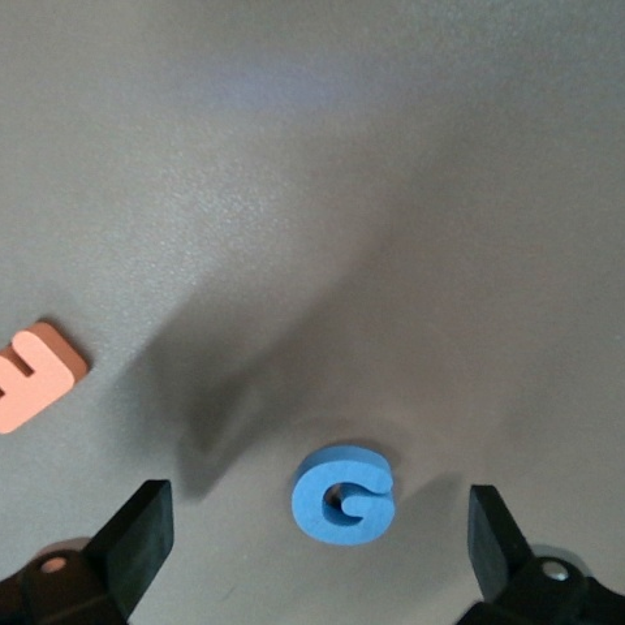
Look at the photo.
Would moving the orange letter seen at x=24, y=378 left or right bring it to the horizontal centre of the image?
right
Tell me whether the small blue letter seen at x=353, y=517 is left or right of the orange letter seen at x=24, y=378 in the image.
right
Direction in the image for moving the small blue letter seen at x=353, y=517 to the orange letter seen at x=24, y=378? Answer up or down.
up
